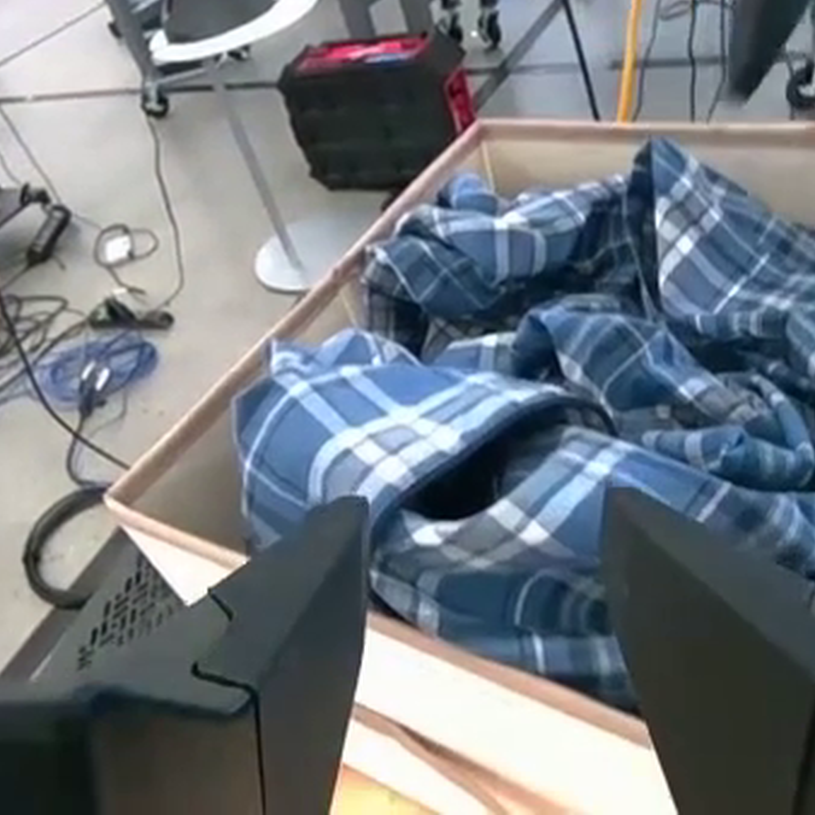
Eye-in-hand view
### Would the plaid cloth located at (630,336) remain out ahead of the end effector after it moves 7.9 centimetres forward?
Yes

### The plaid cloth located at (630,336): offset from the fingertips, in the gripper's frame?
Right by 6.2 centimetres; down by 2.2 centimetres; forward by 17.0 centimetres

